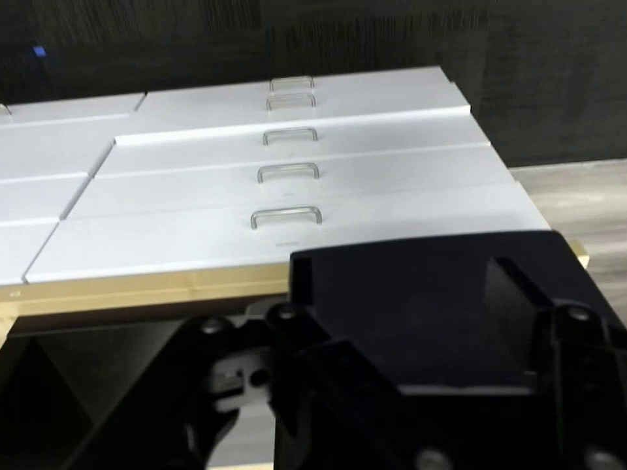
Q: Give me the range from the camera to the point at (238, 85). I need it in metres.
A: 1.322 m.
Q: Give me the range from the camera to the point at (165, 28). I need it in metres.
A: 1.347 m.
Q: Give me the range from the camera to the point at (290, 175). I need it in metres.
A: 0.895 m.
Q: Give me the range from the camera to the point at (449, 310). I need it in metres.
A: 0.480 m.
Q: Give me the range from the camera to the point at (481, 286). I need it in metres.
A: 0.504 m.
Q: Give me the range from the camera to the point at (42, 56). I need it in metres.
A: 1.383 m.
